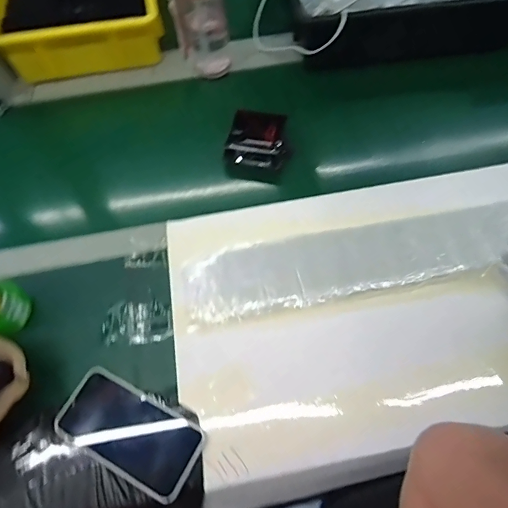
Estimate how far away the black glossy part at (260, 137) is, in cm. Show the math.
Opposite edges: (224, 150), (288, 150)
Physical size across the view ≈ 10.2 cm
Size in the image = 288 - 224 = 64 px
Focal length ≈ 400 px
Depth = focal length * physical size / size in the image = 400 * 10.2 / 64 = 63.7 cm
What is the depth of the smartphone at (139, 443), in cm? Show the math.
Opposite edges: (72, 393), (191, 472)
Physical size across the view ≈ 15.9 cm
Size in the image = sqrt((191 - 72)^2 + (472 - 393)^2) = 143 px
Depth = focal length * physical size / size in the image = 400 * 15.9 / 143 = 44.5 cm
